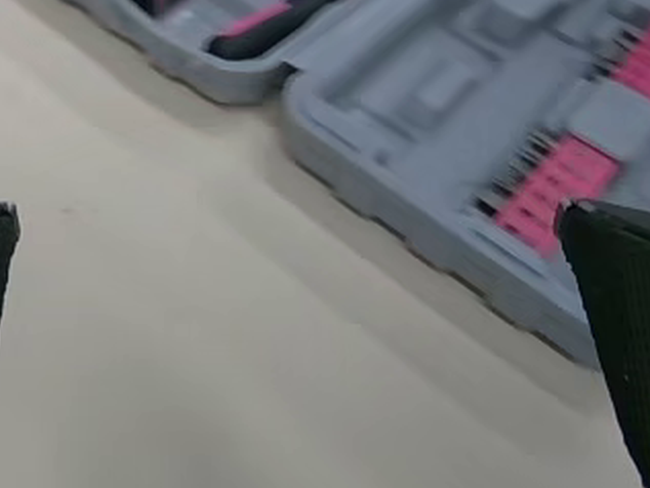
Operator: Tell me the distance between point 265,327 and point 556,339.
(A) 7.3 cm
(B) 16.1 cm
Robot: A
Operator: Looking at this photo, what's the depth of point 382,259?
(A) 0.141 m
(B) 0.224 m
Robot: B
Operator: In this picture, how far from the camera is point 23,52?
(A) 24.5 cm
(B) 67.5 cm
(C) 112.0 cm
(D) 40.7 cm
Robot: A
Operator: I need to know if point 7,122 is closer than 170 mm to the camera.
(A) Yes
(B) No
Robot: B
